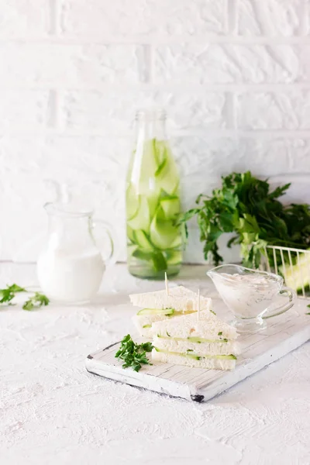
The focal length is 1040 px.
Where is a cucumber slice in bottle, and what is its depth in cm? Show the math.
Pixel: (163, 231)
Opposite edges: (157, 208), (168, 248)
Size in the image = √((168 - 157)² + (248 - 208)²) = 41 px
True size ≈ 7.0 cm
Depth = focal length × true size / size in the image = 1040 × 7.0 / 41 = 177.6 cm
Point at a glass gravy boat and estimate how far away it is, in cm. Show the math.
Pixel: (251, 295)
Opposite edges: (207, 273), (284, 311)
Size in the image = √((284 - 207)² + (311 - 273)²) = 86 px
True size ≈ 12.2 cm
Depth = focal length × true size / size in the image = 1040 × 12.2 / 86 = 147.5 cm
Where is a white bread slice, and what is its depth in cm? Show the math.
Pixel: (196, 346)
Opposite edges: (152, 342), (238, 349)
Size in the image = √((238 - 152)² + (349 - 342)²) = 86 px
True size ≈ 11.0 cm
Depth = focal length × true size / size in the image = 1040 × 11.0 / 86 = 133.0 cm
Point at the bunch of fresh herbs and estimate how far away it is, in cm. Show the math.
Pixel: (133, 353)
Opposite edges: (119, 347), (151, 363)
Size in the image = √((151 - 119)² + (363 - 347)²) = 36 px
True size ≈ 4.7 cm
Depth = focal length × true size / size in the image = 1040 × 4.7 / 36 = 135.8 cm
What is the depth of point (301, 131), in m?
1.85
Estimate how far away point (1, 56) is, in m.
1.86
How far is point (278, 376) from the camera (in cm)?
135.7
